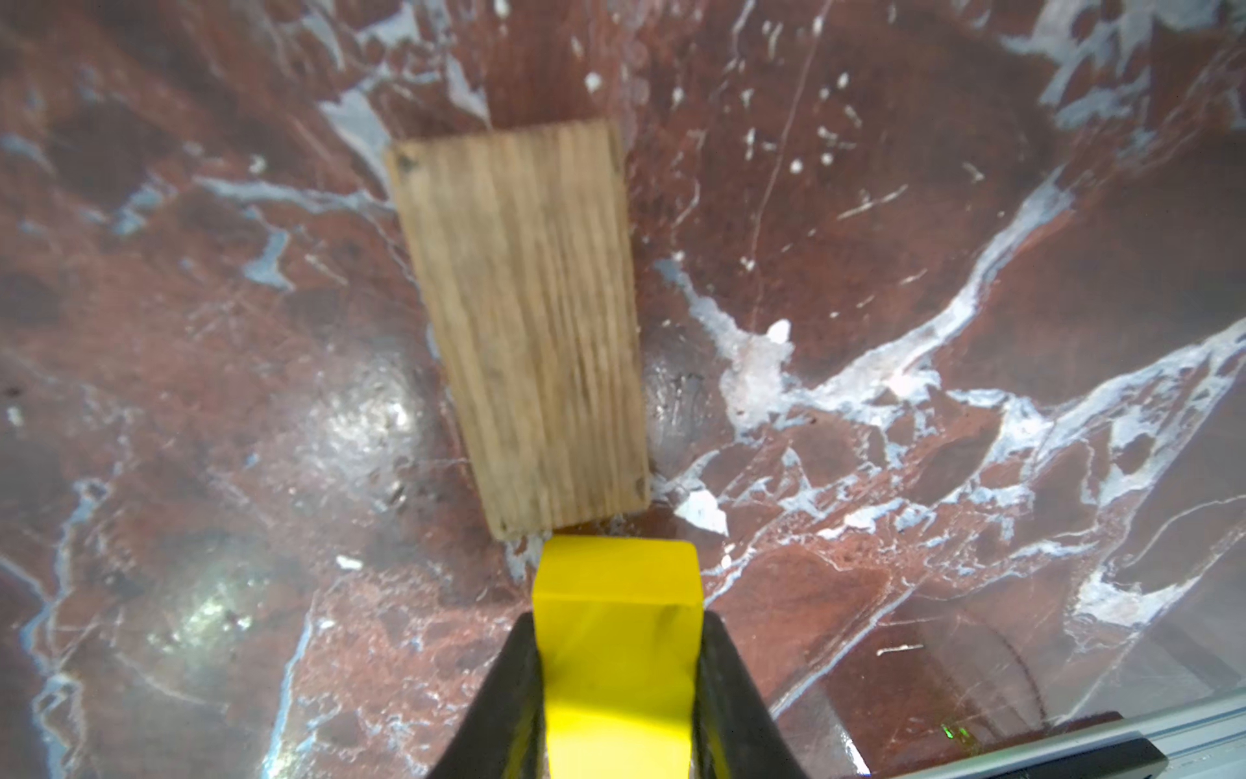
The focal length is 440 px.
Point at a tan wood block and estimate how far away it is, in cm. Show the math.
Position in the image: (525, 324)
Edge pixels: (436, 343), (637, 320)
Span in pixels = sqrt((637 - 436)^2 + (343 - 320)^2) = 202 px
Physical span: about 3.0 cm
Distance = focal length * physical span / span in pixels = 440 * 3.0 / 202 = 6.5 cm
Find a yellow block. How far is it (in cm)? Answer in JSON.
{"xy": [616, 694], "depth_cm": 8.3}
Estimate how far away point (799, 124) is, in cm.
7.4
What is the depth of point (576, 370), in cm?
6.9
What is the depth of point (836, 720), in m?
0.16
